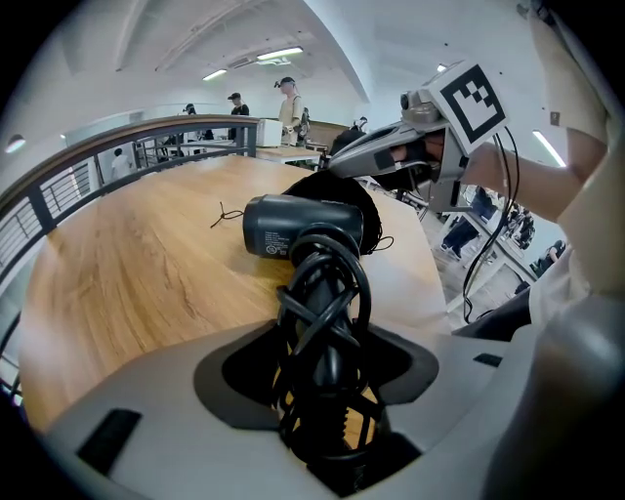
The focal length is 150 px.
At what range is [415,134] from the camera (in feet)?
0.318

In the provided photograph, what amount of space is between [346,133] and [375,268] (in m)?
1.899

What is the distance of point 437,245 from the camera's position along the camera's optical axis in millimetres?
2064

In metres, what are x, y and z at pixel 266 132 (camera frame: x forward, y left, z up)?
(1.116, 0.434, 1.068)

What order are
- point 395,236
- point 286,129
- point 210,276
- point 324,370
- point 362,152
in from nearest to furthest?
point 324,370 < point 362,152 < point 210,276 < point 395,236 < point 286,129

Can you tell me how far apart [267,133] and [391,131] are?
145.2 centimetres

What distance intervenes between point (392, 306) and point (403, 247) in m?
0.158

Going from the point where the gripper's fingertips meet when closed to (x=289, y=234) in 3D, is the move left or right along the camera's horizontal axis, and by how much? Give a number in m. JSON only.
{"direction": "left", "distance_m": 0.030}

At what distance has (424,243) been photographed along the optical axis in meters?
0.309

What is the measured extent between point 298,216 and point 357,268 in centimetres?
7.2

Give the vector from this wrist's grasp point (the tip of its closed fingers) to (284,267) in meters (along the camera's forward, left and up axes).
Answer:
(0.073, 0.044, 0.030)

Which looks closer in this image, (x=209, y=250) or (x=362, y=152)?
(x=362, y=152)

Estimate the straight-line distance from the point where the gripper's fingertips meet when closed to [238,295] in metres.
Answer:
0.092

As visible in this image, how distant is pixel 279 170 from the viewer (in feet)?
1.810

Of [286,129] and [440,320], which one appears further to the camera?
[286,129]

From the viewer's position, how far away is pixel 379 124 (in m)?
2.876

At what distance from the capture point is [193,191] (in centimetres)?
30.1

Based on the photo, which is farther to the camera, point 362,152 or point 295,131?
point 295,131

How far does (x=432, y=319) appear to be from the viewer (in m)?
0.154

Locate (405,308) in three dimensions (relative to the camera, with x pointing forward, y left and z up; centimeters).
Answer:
(16.5, -11.9, -7.7)

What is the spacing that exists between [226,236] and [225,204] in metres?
0.115

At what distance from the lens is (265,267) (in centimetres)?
17.7

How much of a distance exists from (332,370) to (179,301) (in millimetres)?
158

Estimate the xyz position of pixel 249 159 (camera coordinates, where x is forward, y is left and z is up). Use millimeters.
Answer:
(659, 329, 458)

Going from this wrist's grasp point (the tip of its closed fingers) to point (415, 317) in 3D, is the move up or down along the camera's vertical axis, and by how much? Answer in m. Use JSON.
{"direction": "down", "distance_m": 0.034}

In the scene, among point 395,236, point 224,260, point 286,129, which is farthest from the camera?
point 286,129

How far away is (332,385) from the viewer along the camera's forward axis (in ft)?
0.238
